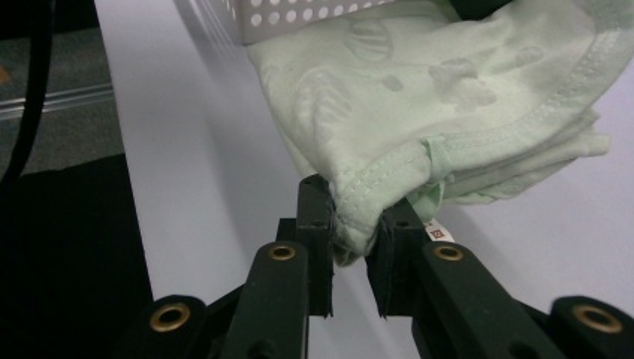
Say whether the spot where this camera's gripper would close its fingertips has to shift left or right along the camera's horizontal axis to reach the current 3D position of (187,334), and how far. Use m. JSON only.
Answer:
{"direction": "left", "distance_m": 0.030}

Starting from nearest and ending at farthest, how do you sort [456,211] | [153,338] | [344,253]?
[153,338] → [344,253] → [456,211]

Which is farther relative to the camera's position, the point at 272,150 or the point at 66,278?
the point at 66,278

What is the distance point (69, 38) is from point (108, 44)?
1441mm

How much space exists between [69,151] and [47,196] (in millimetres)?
912

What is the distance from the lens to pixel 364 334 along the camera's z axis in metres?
0.142

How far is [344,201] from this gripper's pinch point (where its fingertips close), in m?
0.025

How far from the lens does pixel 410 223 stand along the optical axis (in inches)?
2.98

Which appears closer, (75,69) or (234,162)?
(234,162)

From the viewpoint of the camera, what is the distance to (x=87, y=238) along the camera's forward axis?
0.239 meters

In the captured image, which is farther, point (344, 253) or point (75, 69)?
point (75, 69)

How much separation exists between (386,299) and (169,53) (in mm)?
252

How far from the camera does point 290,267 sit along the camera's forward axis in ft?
0.212

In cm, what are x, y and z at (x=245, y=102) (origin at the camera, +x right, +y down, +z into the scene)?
(-4.9, -5.4, 22.7)

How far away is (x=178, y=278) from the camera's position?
148 millimetres

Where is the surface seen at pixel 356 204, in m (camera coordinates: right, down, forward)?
(0.011, 0.007, 0.086)

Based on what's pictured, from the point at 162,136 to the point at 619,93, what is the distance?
382mm

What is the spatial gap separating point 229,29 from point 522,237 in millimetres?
272

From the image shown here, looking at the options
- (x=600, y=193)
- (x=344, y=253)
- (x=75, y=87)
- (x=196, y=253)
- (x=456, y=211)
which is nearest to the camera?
(x=344, y=253)

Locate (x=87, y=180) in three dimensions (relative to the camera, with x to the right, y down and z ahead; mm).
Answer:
(-191, 1, 269)

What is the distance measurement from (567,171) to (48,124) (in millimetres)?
1329

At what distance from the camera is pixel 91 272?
227 mm

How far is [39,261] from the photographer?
0.227m

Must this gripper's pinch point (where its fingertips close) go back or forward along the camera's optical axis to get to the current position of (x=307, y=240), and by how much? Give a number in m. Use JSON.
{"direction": "back", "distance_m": 0.036}

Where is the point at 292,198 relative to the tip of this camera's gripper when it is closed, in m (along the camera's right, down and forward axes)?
(-0.022, 0.004, 0.070)

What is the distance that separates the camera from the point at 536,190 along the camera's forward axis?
0.207 metres

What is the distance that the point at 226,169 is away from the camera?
0.189 metres
